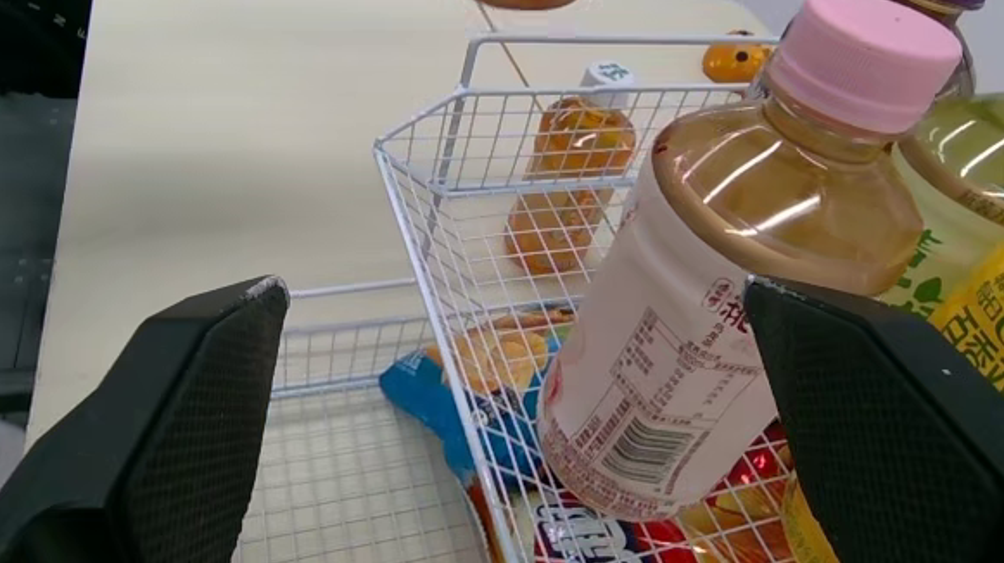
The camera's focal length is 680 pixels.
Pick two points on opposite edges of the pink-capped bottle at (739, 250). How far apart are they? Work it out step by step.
Real span ≈ 15.1 cm
Edges: (550, 465), (939, 25)
Span in pixels = √((939 − 550)² + (465 − 25)²) = 587 px
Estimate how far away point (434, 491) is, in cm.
36.2
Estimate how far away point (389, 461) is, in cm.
36.8
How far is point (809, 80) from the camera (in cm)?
12.8
